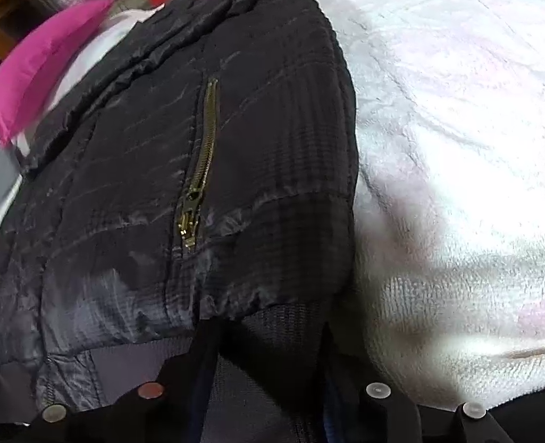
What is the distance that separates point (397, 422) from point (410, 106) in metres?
0.144

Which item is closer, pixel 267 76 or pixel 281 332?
pixel 281 332

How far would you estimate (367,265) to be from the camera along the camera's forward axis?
12.4cm

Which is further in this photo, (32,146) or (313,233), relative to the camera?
(32,146)

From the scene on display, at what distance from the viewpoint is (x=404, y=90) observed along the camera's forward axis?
158 millimetres

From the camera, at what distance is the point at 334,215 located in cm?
11.1

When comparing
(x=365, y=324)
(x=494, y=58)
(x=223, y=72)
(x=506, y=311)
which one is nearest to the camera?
(x=506, y=311)

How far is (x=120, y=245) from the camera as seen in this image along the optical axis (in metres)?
0.174

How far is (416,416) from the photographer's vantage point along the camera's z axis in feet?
0.207

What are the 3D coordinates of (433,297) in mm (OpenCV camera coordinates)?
(59, 26, 106)

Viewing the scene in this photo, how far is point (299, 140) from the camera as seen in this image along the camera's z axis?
13.3 cm

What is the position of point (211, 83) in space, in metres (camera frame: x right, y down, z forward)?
(-0.042, -0.098, 0.214)

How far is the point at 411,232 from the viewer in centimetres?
12.1

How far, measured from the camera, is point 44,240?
25.3 centimetres

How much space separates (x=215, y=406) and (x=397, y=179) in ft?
0.395

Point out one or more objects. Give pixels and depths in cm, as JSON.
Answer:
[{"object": "ribbed hem", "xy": [267, 426], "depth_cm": 9.8}]

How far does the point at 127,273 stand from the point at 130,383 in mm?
60

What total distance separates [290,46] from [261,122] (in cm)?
6.8
